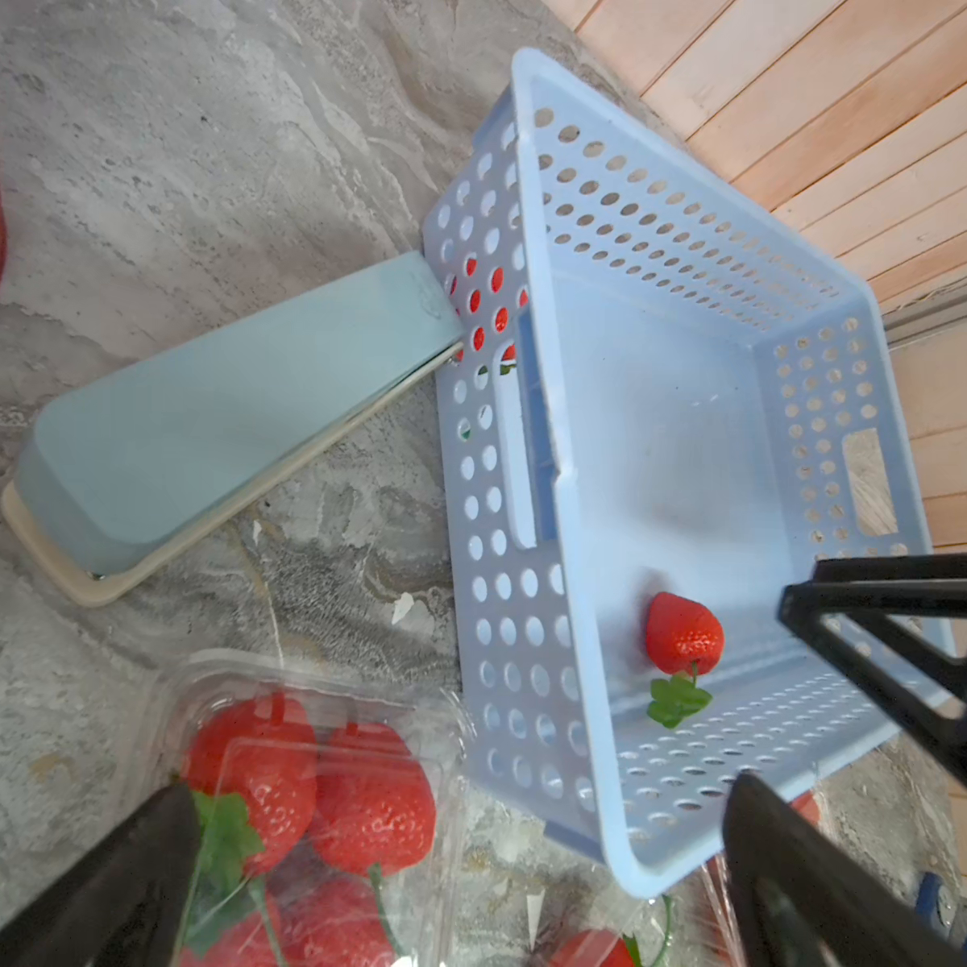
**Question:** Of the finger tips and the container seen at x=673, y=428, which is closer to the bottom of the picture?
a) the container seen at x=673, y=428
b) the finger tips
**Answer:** b)

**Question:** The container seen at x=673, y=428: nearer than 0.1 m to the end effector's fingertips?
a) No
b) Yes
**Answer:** a)

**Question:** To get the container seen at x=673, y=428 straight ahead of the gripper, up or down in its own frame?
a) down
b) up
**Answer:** a)

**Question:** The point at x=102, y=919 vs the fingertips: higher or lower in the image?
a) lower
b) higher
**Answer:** a)

